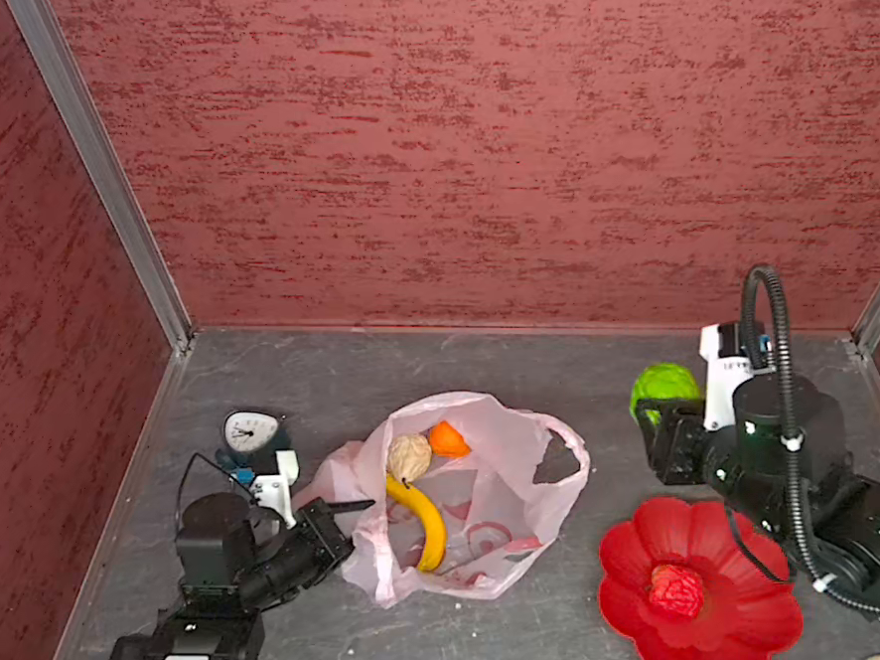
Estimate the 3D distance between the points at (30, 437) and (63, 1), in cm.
52.4
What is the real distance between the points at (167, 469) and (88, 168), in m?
0.436
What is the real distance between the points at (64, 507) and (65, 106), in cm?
52.3
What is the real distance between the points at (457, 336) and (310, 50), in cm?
50.3
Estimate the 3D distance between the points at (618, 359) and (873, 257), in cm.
43.6
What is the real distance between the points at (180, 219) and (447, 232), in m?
0.409
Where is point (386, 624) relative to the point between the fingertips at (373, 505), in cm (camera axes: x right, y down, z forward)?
0.1, 16.4, 9.4
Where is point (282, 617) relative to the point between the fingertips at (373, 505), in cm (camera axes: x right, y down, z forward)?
-13.1, 15.5, 9.3
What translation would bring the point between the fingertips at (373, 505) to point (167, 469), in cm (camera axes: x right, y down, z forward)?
-34.8, -1.7, 25.1
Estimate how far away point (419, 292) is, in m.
1.206
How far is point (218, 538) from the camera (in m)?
0.616
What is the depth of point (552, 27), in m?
0.868
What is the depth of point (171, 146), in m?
1.009
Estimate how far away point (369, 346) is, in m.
1.222
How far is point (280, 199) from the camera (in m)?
1.067
